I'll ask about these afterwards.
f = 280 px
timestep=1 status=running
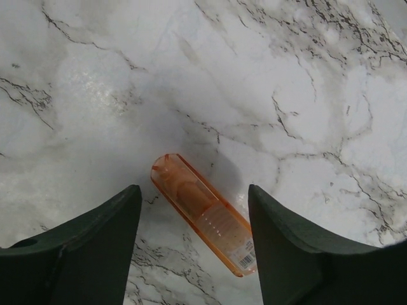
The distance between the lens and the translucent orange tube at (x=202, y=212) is 15 centimeters.
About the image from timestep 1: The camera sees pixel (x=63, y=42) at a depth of 14 centimeters.
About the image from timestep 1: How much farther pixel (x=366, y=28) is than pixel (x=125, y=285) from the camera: 4 centimeters.
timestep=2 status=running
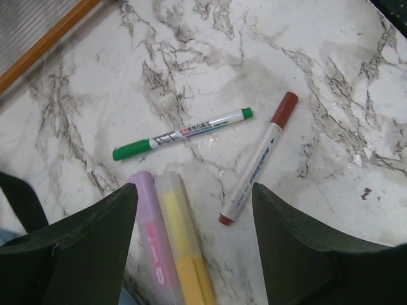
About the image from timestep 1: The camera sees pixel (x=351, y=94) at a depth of 17 centimeters.
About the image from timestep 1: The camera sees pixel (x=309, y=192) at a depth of 17 centimeters.
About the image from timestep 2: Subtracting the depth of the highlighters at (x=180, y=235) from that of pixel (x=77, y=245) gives -15 centimeters.
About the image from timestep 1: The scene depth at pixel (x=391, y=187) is 18 centimeters.
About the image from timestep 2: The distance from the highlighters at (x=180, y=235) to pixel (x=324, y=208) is 12 centimeters.
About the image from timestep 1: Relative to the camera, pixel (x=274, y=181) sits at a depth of 17 centimeters.
